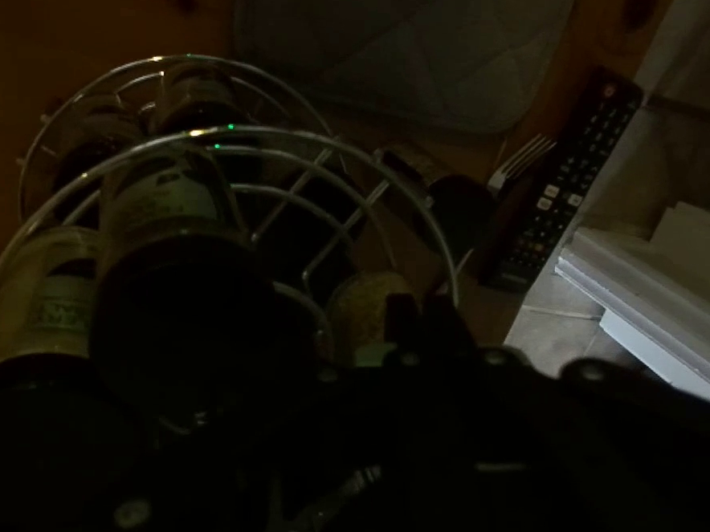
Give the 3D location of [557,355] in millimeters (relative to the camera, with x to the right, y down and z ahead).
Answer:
(628, 278, 1885)

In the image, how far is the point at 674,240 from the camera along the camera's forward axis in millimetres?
1696

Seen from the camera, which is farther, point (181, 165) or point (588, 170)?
point (588, 170)

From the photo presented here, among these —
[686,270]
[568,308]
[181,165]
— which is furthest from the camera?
[568,308]

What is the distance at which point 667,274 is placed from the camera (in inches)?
61.26

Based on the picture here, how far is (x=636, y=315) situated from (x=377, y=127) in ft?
4.343

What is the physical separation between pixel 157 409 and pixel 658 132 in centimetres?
172.5

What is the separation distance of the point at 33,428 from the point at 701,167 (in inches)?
75.22

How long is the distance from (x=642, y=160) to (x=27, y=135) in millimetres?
1633

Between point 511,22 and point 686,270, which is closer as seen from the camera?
point 511,22

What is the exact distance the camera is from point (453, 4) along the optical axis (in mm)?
350

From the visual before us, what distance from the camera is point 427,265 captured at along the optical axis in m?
0.434

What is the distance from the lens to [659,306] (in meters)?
1.453

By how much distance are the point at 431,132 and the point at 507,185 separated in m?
0.078

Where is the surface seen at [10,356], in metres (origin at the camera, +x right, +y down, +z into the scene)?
(-0.085, 0.022, 0.141)

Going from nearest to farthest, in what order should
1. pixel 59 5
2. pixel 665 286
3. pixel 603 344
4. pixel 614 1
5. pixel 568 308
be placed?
pixel 59 5 < pixel 614 1 < pixel 665 286 < pixel 568 308 < pixel 603 344

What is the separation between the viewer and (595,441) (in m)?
0.096

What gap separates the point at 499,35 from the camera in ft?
1.217

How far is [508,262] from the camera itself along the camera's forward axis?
0.448 meters

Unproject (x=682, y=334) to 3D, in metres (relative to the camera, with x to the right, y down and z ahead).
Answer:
(0.729, 0.153, 1.373)

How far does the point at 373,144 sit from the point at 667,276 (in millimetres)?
1397

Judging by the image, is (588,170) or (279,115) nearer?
(279,115)

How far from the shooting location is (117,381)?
0.455ft
